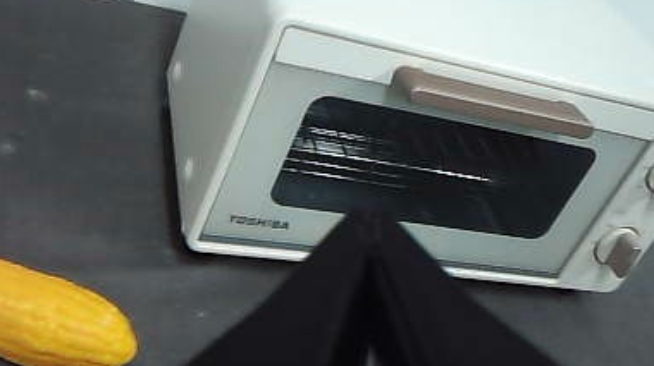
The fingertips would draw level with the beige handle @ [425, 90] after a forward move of 30.7 cm.
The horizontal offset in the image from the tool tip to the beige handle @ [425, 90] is 3.2 cm right.
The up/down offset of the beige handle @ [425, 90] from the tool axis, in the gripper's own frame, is 9.2 cm down.
